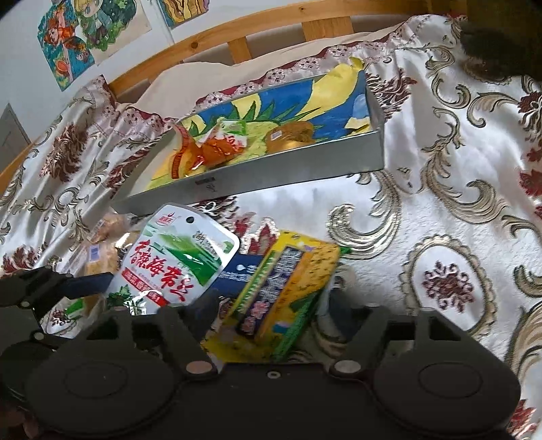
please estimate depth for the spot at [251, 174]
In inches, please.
8.7 inches

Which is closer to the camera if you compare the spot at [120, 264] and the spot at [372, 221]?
the spot at [372, 221]

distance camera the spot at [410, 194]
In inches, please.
6.9 inches

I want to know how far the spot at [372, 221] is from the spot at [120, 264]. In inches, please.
8.7 inches

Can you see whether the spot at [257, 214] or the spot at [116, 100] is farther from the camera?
the spot at [116, 100]

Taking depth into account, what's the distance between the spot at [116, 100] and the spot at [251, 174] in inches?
26.8 inches

